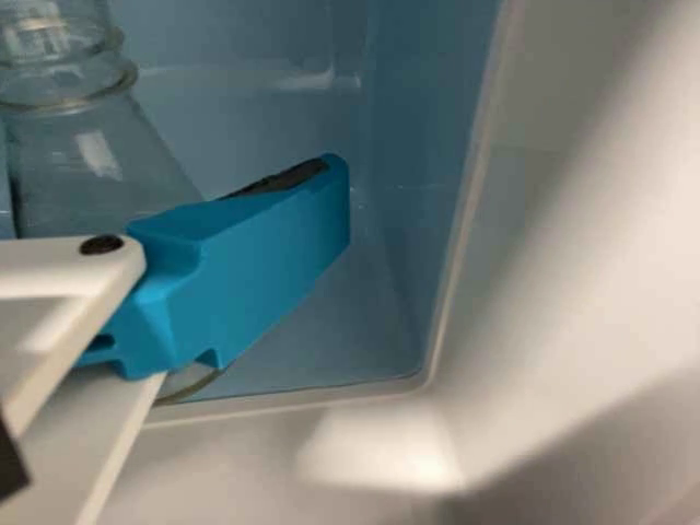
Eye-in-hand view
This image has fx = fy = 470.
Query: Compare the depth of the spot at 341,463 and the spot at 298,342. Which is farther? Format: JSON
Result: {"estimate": "spot at 298,342"}
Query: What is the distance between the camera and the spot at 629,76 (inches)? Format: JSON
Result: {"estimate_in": 3}
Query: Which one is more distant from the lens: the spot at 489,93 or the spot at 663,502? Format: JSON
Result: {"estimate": "spot at 489,93"}
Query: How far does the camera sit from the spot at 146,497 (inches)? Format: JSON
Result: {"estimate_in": 6}
